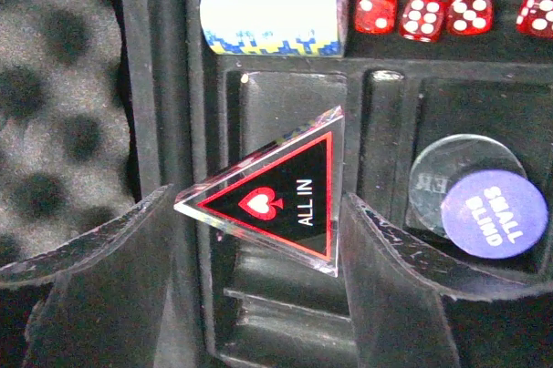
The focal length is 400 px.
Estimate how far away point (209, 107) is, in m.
0.216
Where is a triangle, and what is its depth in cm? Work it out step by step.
Location: (268, 199)
Edges: (201, 183), (339, 191)
Apparent size = sqrt((339 - 201)^2 + (191 - 183)^2) = 138 px
Real size ≈ 5.0 cm
Distance from the camera = focal length * real size / apparent size = 400 * 5.0 / 138 = 14.5 cm
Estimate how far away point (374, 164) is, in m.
0.222
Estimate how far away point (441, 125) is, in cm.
20.5
